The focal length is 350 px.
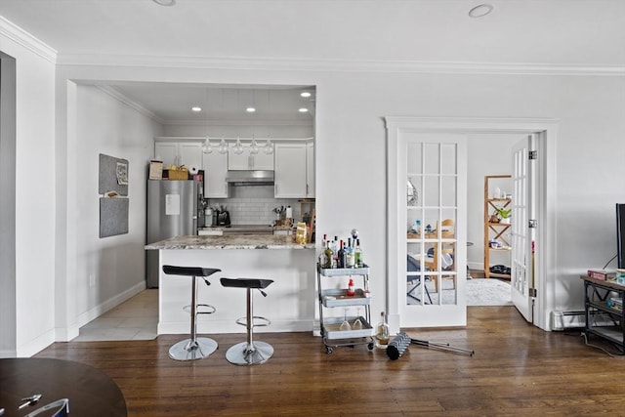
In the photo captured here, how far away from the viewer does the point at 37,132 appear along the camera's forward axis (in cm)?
304

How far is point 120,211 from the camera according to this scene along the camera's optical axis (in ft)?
14.6

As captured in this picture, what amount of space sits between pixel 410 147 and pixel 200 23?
2236mm

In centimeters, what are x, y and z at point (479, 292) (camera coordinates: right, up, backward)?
(247, -124, -515)

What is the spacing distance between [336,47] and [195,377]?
9.64 ft

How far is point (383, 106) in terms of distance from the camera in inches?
136

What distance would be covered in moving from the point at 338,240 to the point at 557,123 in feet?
8.27

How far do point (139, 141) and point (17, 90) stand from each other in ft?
7.31

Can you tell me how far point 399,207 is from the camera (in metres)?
3.59

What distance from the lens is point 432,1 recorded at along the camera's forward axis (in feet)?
7.88

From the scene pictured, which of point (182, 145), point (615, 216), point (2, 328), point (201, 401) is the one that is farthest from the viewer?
point (182, 145)

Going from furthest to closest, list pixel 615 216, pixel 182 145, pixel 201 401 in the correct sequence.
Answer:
pixel 182 145
pixel 615 216
pixel 201 401

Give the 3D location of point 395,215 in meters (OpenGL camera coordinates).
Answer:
(0.81, -0.07, -3.45)

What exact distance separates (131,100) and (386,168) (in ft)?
11.8

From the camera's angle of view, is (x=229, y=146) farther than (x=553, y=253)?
Yes

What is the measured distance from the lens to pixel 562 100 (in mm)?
3561

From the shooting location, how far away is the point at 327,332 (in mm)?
3031

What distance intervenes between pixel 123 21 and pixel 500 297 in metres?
5.33

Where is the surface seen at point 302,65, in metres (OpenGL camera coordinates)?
(-0.10, 1.38, -3.39)

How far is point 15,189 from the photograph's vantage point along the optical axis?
9.20 ft

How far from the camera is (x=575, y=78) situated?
3.56 metres

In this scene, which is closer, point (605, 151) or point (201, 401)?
point (201, 401)

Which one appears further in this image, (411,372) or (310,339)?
(310,339)
